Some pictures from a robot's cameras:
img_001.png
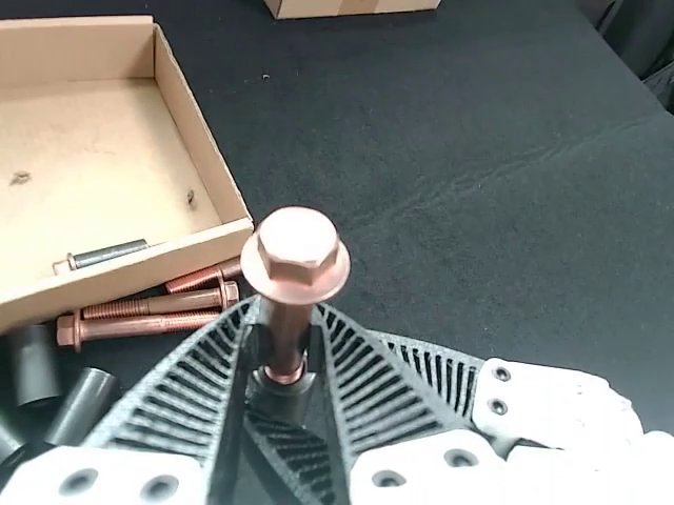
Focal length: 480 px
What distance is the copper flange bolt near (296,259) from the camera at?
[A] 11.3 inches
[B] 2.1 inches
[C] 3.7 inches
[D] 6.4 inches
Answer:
[C] 3.7 inches
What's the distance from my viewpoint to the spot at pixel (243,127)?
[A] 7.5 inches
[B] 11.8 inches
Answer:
[B] 11.8 inches
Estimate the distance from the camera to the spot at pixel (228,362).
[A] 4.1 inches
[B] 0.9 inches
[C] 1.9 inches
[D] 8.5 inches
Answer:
[A] 4.1 inches
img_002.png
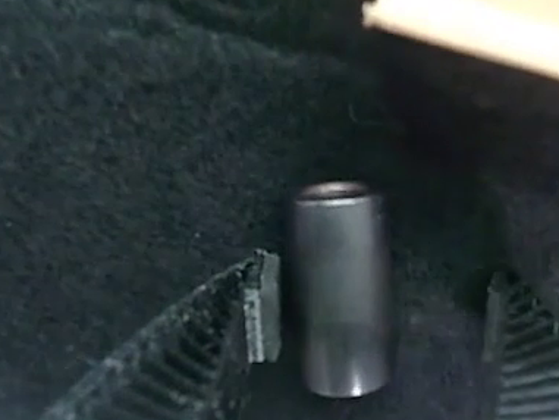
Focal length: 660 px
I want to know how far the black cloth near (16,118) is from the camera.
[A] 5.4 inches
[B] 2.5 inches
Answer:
[A] 5.4 inches
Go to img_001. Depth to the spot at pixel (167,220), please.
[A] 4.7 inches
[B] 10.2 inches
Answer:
[B] 10.2 inches
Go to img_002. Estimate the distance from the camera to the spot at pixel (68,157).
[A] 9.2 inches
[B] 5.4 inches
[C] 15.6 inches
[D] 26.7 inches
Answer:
[B] 5.4 inches
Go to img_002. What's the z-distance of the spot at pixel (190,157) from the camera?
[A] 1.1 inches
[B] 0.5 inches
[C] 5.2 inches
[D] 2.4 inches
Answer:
[C] 5.2 inches
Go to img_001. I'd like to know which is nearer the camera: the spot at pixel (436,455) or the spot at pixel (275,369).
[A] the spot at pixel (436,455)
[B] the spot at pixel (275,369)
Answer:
[A] the spot at pixel (436,455)
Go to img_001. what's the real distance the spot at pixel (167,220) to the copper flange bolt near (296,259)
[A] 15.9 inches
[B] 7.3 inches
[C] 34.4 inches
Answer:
[B] 7.3 inches
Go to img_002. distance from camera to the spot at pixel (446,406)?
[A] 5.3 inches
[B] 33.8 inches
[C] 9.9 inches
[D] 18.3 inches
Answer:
[A] 5.3 inches
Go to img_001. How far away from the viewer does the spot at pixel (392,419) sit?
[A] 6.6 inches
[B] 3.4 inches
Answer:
[B] 3.4 inches
